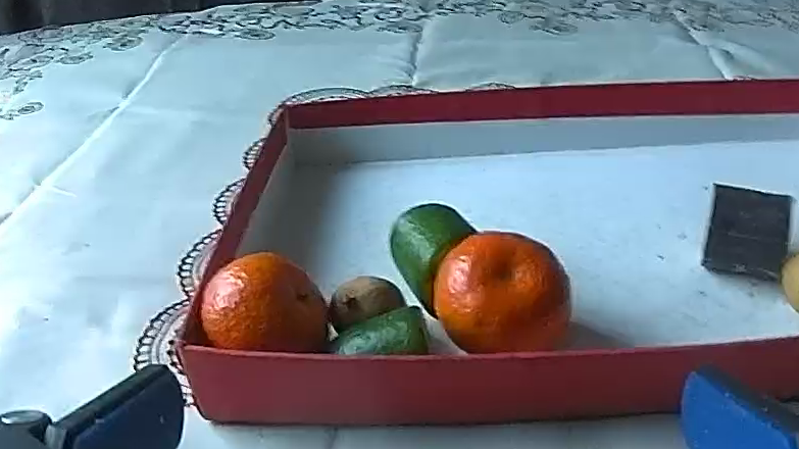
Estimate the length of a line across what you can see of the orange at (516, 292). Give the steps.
Actual size ≈ 4.4 cm
Edge pixels: (433, 292), (569, 292)
Size in pixels = 569 - 433 = 136 px
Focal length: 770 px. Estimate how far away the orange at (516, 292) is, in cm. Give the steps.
Distance from the camera = focal length · actual size / size in pixels = 770 · 4.4 / 136 = 24.9 cm
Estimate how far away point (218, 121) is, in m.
0.453
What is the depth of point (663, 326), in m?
0.267
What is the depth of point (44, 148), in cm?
43.7
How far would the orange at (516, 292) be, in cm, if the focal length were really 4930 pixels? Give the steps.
Distance from the camera = focal length · actual size / size in pixels = 4930 · 4.4 / 136 = 159.5 cm
